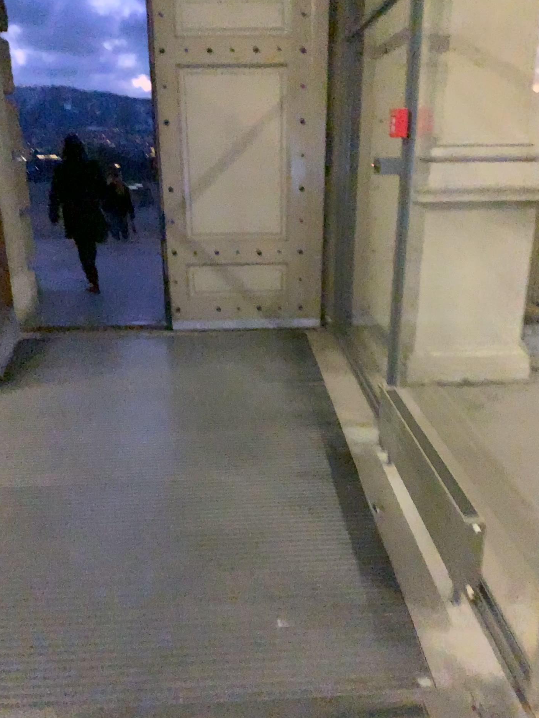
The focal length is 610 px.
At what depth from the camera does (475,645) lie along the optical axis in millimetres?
2000

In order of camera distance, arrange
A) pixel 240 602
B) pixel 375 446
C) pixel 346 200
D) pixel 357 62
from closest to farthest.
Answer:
pixel 240 602, pixel 375 446, pixel 357 62, pixel 346 200

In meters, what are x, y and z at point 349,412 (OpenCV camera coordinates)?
(0.47, 0.32, 3.59)

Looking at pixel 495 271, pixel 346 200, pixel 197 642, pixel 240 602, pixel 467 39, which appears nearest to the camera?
pixel 197 642

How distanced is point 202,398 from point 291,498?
122 cm

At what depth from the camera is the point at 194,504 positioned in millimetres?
2747

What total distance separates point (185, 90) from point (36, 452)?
10.4 feet

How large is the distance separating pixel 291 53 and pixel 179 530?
154 inches

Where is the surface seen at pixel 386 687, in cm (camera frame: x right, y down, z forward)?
(35, 98, 182)

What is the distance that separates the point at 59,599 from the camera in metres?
2.19

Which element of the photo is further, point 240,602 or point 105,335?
point 105,335

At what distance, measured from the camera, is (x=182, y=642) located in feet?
6.60

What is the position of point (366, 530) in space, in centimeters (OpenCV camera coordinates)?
(41, 72, 257)

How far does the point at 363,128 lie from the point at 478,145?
1.01m

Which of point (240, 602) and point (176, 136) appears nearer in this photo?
point (240, 602)

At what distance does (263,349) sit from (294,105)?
202 cm

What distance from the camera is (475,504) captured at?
269 centimetres

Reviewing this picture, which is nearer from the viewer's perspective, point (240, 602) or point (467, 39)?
point (240, 602)

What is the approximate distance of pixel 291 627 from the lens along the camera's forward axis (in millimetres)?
2066

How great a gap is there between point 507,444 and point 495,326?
3.81 ft

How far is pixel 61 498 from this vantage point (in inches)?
110

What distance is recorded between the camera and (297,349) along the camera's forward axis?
15.2 ft

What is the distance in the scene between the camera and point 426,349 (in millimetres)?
4224
